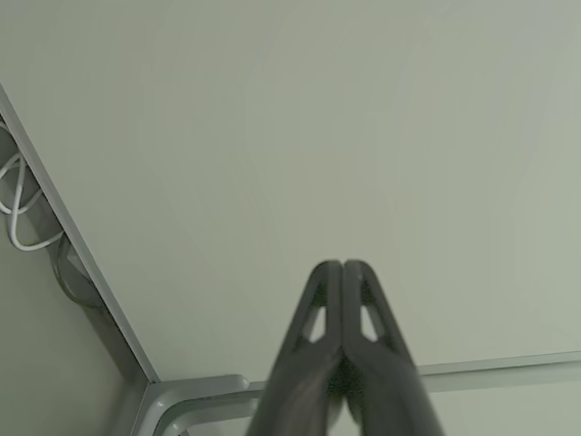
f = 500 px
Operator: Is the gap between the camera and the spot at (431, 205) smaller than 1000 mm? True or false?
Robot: True
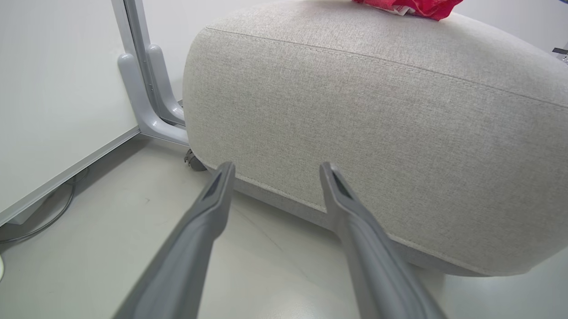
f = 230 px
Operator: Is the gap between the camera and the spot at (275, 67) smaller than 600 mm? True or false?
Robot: True
